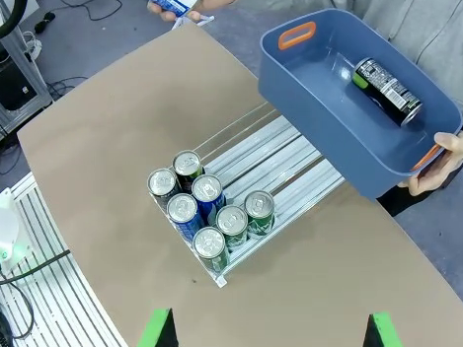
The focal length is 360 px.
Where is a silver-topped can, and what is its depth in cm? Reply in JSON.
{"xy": [208, 243], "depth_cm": 56.3}
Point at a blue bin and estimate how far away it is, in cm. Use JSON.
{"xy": [311, 54], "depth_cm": 55.6}
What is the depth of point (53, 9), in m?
2.13
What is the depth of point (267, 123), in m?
0.80
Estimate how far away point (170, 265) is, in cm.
69.2
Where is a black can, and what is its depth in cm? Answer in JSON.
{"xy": [401, 105], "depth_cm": 48.8}
